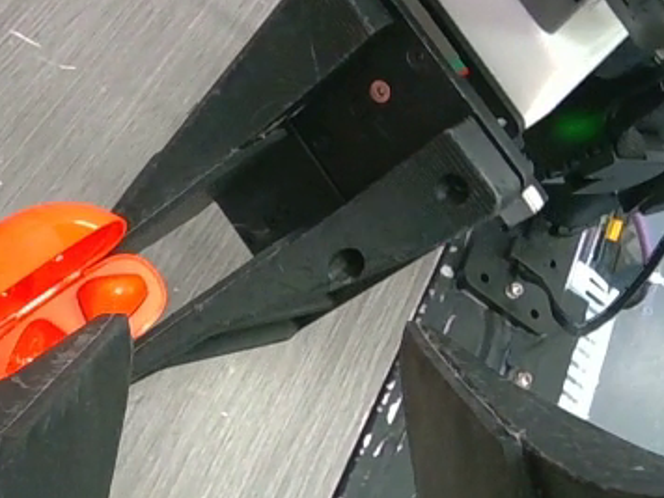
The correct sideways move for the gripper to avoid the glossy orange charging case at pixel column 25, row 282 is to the right.
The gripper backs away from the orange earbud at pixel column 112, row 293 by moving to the right.
